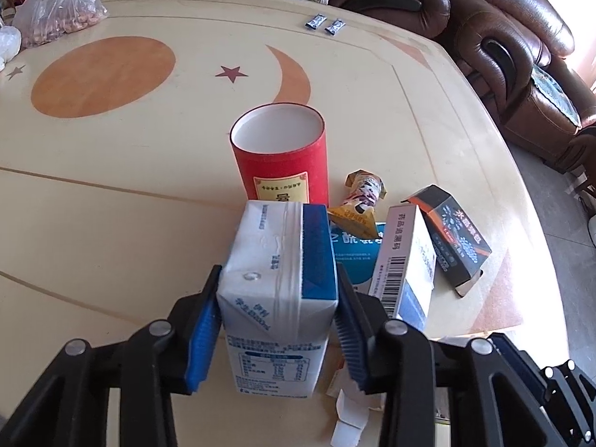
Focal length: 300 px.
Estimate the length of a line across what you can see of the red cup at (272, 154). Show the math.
True span ≈ 4.9 cm
Endpoints: (234, 155), (326, 153)
Span in pixels = √((326 - 234)² + (155 - 153)²) = 92 px
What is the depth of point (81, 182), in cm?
21.8
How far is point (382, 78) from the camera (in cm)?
40.3
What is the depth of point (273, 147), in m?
0.15
